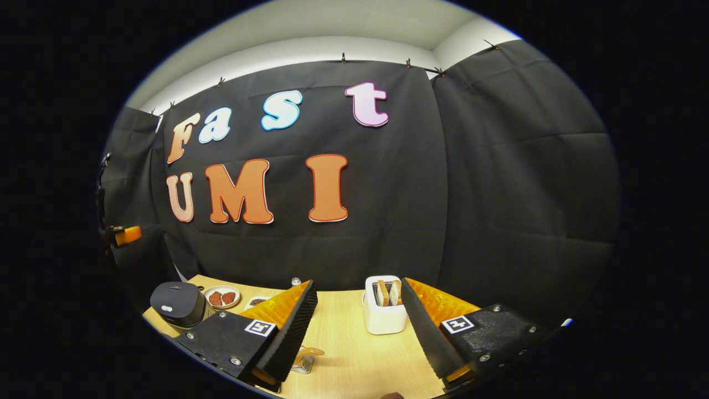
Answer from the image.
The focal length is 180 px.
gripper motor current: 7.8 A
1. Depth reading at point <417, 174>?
About 706 millimetres.
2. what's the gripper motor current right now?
the gripper motor current is 7.8 A.
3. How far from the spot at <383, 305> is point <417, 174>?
About 577 millimetres.
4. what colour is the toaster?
the toaster is white.
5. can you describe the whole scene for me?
a two-fingered gripper reaches over a table that has a toaster with bread in it, a plate of food and a dark rounded appliance on it. behind the table is a cloth backdrop with big letters spelling "fast umi". it's all seen through a round fisheye view.
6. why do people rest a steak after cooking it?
resting it helps the meat hold on to its juices when you cut it.
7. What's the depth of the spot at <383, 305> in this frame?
About 396 millimetres.
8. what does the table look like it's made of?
it looks like it's made of light wood.
